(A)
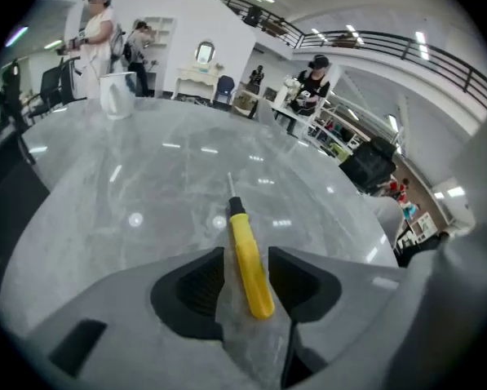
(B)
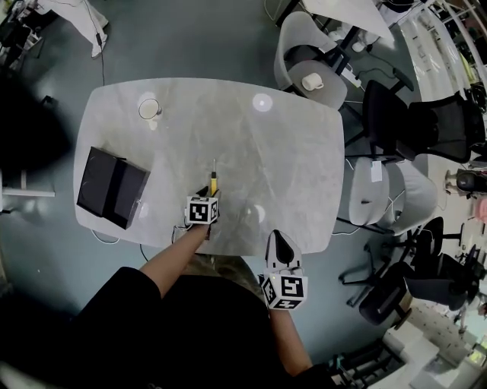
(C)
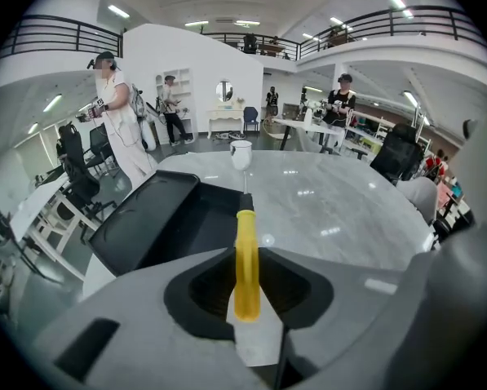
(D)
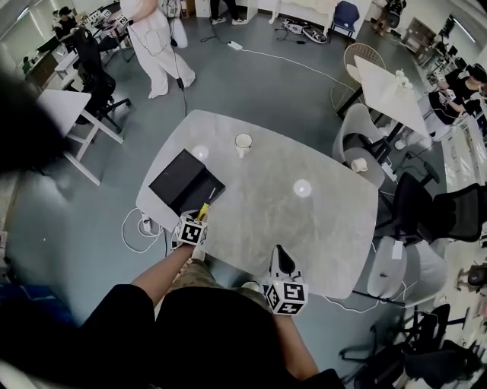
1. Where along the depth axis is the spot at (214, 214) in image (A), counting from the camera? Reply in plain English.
Somewhere near 0.138 meters.
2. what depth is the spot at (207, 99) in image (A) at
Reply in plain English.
About 2.643 meters.
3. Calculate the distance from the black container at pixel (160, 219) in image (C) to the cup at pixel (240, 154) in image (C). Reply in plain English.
Best guess: 0.302 meters.
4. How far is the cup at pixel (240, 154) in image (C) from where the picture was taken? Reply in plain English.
0.400 meters from the camera.
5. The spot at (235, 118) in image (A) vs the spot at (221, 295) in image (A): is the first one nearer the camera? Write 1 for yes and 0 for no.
0
